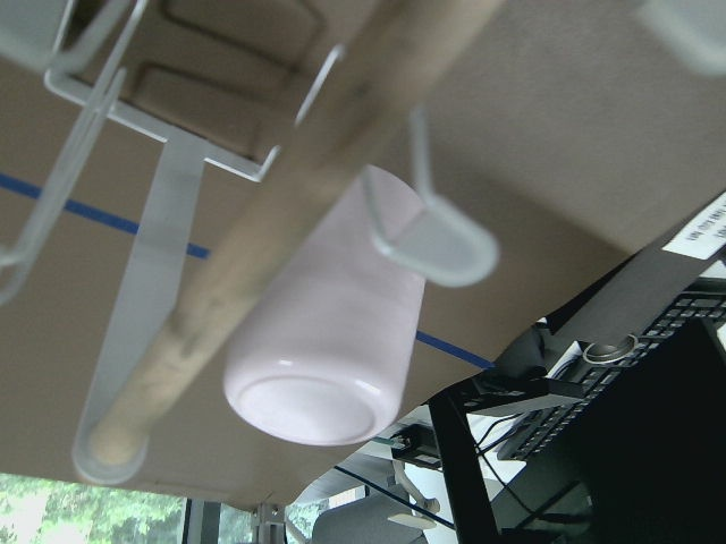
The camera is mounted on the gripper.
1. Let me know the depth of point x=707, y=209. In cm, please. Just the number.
39.7
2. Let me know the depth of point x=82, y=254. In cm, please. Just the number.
32.5
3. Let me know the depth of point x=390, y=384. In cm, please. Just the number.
16.1
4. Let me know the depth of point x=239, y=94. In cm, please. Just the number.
25.8
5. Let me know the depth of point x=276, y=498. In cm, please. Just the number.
65.0
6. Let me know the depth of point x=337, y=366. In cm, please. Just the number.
15.1
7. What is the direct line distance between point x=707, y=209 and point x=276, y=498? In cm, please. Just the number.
55.6
